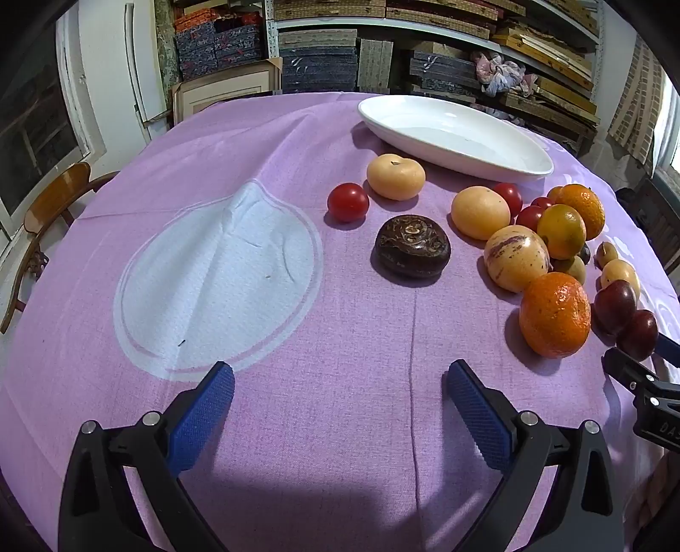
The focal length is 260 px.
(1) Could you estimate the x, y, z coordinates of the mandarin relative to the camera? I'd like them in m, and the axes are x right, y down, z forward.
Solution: 0.103, 0.012, 0.095
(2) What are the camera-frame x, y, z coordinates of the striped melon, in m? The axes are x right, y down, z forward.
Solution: 0.099, -0.015, 0.125
